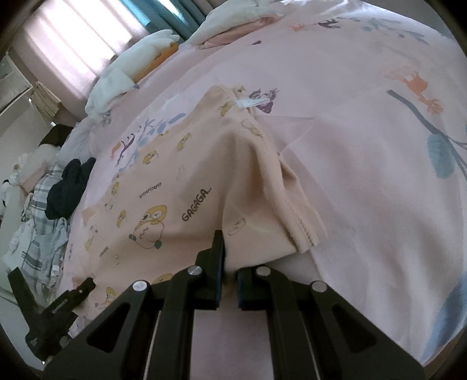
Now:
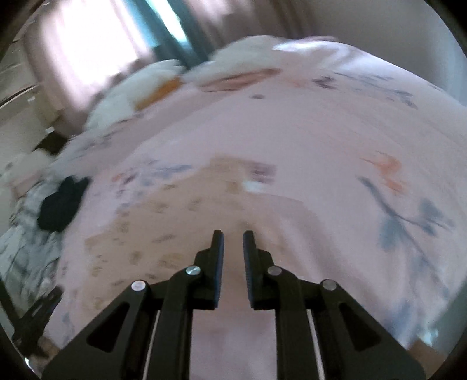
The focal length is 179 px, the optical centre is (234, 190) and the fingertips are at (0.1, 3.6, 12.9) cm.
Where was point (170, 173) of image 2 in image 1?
[165, 125]
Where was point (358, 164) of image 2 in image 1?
[383, 81]
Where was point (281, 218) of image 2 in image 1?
[291, 138]
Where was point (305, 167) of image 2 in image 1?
[317, 86]
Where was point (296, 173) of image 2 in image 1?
[306, 93]
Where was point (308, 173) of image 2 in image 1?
[322, 91]
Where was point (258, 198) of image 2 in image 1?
[259, 119]
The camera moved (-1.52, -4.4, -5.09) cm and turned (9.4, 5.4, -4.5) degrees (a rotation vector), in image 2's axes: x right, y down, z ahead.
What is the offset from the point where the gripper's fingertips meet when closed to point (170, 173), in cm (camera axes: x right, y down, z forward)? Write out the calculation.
Match in image 1: (165, 125)
Lens distortion: too large to triangulate
Depth ≈ 34.2 cm
Right of the camera ≈ -12.8 cm
Down from the camera ≈ -3.5 cm
From the fingertips = (right, down, depth) − fingertips = (-12.8, -3.5, 34.2) − (0.1, 3.6, 12.9) = (-12.9, -7.1, 21.3) cm
If I closed now, would that point be between the fingertips? no
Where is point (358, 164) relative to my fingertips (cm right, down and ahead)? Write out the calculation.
Match in image 1: (383, 81)
Lens distortion: too large to triangulate
Depth ≈ 18.4 cm
Right of the camera ≈ 15.7 cm
Down from the camera ≈ -3.3 cm
From the fingertips = (right, down, depth) − fingertips = (15.7, -3.3, 18.4) − (0.1, 3.6, 12.9) = (15.6, -6.9, 5.5) cm
If I closed now, would that point be between the fingertips? no
